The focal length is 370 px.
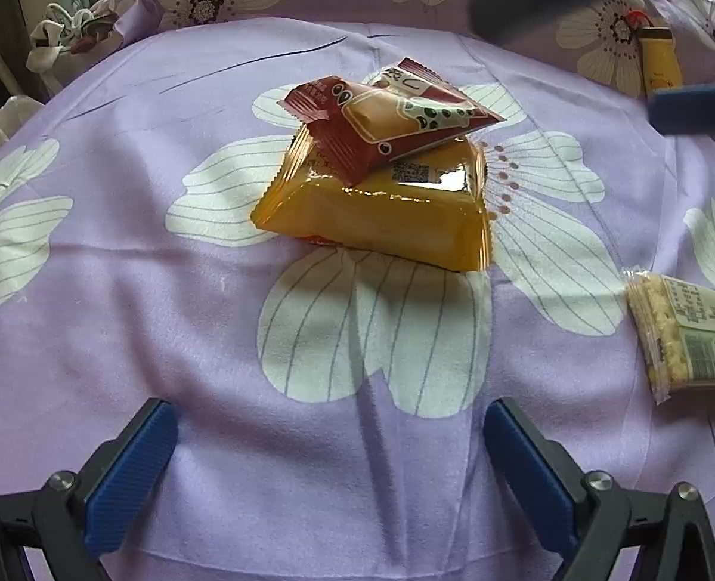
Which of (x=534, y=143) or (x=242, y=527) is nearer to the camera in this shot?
(x=242, y=527)

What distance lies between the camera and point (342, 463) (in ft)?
0.309

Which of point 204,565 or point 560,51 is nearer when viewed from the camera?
point 204,565

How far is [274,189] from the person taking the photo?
0.409 ft

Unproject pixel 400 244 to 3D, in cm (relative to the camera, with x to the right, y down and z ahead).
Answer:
(1.6, -1.6, 13.1)

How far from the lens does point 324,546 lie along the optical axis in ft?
0.261

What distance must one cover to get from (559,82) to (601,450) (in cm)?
35.1

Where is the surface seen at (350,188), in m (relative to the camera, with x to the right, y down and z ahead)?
(-0.002, -0.035, 0.122)

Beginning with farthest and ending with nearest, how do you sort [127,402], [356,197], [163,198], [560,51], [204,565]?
[560,51] > [163,198] > [356,197] > [127,402] > [204,565]

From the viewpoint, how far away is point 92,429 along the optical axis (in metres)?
0.089

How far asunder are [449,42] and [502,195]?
0.255 meters

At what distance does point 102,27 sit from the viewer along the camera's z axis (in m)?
0.317

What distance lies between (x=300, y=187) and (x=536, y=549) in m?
0.142

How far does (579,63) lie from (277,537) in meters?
0.573

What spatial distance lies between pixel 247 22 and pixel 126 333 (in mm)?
377

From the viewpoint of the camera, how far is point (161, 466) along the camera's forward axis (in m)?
0.084

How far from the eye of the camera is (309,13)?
1.188 feet

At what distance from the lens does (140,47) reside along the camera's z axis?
0.939 feet

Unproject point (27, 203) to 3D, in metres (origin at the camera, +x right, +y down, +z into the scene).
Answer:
(-0.189, -0.053, 0.142)

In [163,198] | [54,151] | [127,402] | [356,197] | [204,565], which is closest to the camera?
[204,565]

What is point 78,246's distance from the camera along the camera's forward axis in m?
0.129

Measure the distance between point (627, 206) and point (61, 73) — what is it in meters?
0.644
